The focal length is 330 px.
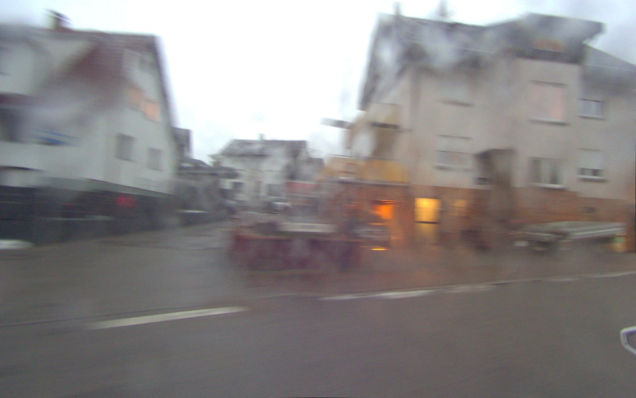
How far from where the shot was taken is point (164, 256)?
25.9ft

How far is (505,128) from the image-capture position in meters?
13.8

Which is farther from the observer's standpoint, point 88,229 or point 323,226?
point 88,229

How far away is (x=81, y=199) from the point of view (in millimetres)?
9781

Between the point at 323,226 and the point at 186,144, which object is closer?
the point at 323,226

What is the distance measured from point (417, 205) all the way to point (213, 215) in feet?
35.7

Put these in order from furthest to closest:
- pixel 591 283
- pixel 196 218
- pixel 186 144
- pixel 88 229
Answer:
pixel 186 144
pixel 196 218
pixel 88 229
pixel 591 283

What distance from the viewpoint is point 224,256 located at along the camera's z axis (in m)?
7.87

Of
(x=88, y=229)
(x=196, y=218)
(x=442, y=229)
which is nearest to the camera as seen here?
(x=88, y=229)

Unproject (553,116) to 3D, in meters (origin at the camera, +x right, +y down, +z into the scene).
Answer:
(9.64, -3.39, 13.51)

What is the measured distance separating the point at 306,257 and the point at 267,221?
5420 mm

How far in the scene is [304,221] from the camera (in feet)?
22.3

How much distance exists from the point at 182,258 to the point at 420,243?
980cm

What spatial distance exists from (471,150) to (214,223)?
12.7m

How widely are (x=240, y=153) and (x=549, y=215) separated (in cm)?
3187

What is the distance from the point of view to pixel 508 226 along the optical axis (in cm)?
1031

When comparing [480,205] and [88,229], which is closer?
[88,229]

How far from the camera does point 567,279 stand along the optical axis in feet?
23.8

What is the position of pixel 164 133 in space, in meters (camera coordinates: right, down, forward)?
(-8.75, -3.67, 18.28)

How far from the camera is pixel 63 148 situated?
895 cm

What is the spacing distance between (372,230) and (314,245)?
545 centimetres

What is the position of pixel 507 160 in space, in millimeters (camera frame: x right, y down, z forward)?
(7711, -1613, 13428)

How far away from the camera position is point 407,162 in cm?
1416
